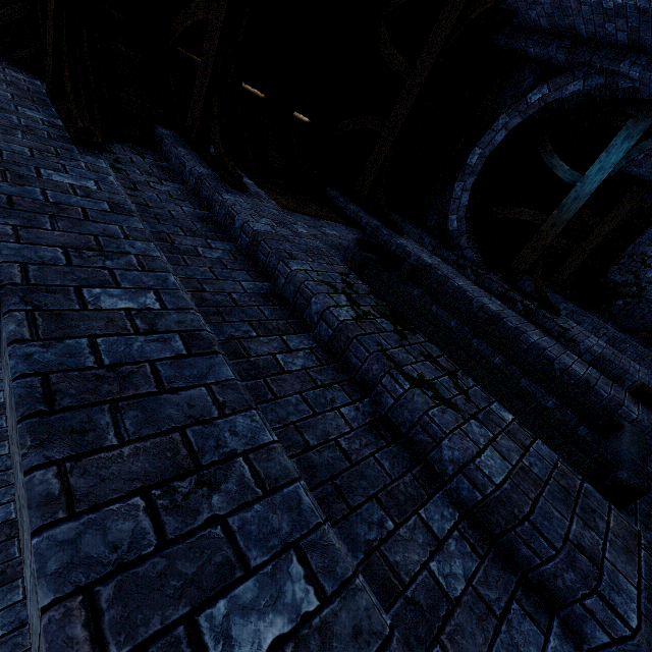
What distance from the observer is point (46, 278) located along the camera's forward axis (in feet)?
5.10

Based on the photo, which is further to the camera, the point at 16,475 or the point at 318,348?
the point at 318,348

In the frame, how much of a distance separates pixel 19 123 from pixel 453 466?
173 inches

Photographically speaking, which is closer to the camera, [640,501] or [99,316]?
[99,316]

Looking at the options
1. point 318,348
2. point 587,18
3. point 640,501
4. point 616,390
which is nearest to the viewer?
point 318,348

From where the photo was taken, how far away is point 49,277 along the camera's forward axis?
1.57m

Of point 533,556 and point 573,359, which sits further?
point 573,359

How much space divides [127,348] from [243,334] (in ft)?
3.20

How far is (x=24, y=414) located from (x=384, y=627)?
52.9 inches

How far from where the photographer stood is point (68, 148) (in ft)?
9.41

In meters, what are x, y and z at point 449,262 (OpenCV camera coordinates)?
(3.33, -1.71, 8.77)

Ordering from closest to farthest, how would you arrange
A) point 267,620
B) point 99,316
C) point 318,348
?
point 267,620 → point 99,316 → point 318,348

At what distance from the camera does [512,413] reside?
3295mm

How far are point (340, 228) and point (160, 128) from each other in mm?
3324

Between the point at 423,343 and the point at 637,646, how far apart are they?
6.69ft

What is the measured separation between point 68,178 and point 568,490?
4.14m

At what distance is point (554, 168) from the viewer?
315 inches

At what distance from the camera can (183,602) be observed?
34.3 inches

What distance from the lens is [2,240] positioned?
1.62 m

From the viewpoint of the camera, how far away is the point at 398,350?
2.63 m

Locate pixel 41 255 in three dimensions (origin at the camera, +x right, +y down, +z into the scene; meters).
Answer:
(-1.45, -0.36, 1.67)

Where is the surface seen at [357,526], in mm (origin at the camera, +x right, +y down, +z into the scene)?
(151, 976, 1589)

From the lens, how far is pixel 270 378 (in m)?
2.14
